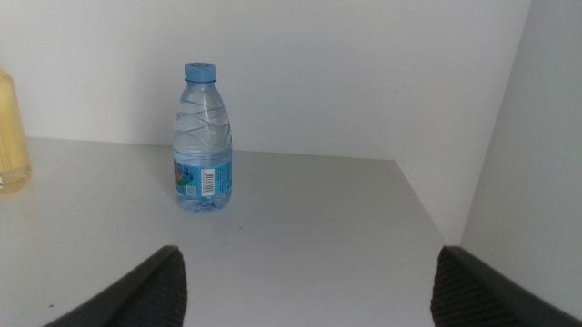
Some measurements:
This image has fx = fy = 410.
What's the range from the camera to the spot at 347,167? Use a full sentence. From the look of it, the spot at 347,167 is 65.4 centimetres from the camera.
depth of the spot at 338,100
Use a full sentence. The spot at 338,100 has a depth from the camera of 64.0 centimetres.
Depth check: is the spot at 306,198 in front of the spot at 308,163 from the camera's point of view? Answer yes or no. Yes.
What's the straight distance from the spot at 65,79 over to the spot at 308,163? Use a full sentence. As the crow flies, the spot at 65,79 to the spot at 308,163 is 38.9 centimetres.
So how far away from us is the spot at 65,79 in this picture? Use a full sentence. Along the camera's viewing axis, the spot at 65,79 is 62.2 centimetres out.
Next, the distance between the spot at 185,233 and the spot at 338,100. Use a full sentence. From the spot at 185,233 to the spot at 338,100 it is 32.1 centimetres.
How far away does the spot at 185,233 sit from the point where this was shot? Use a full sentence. Relative to the camera, the spot at 185,233 sits at a depth of 44.7 centimetres.
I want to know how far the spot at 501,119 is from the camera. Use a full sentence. The spot at 501,119 has a depth from the camera of 63.8 centimetres.
